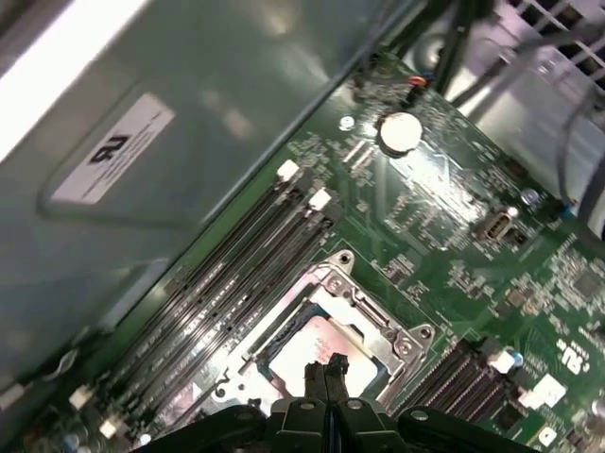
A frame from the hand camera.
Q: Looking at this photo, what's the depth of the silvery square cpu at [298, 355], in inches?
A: 7.3
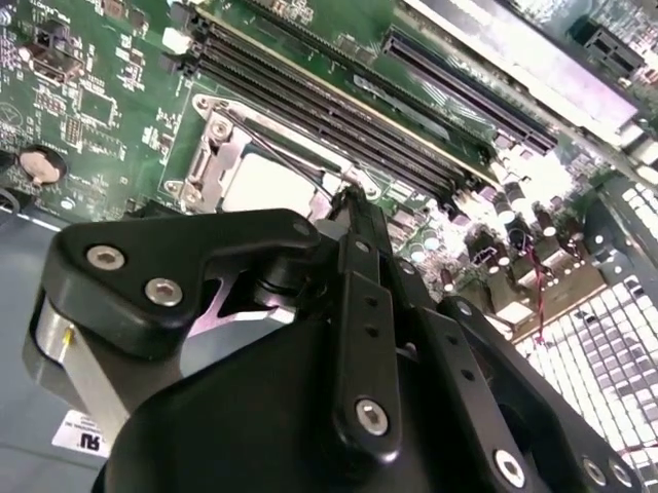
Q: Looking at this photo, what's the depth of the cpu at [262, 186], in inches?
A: 8.3
